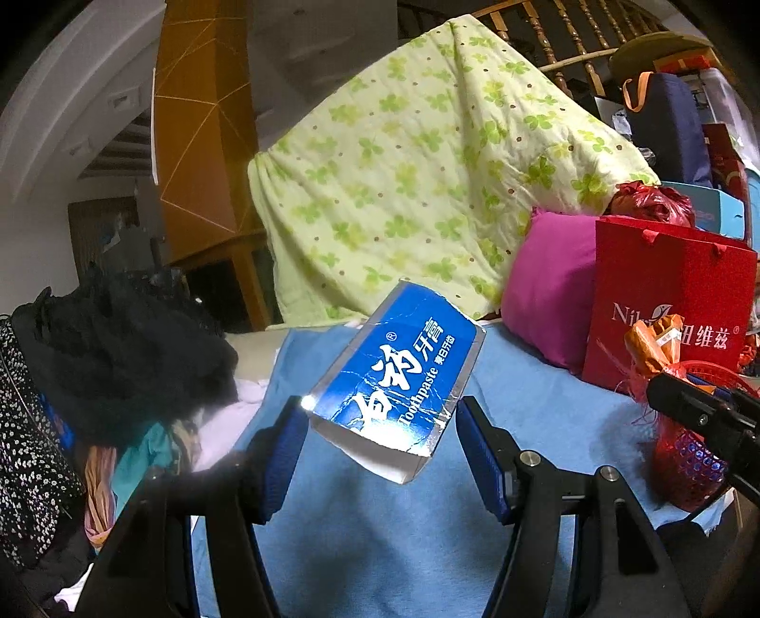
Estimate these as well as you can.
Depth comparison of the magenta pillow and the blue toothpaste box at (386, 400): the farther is the magenta pillow.
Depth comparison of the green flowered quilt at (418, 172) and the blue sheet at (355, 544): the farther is the green flowered quilt.
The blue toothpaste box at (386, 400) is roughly 2.1 inches across.
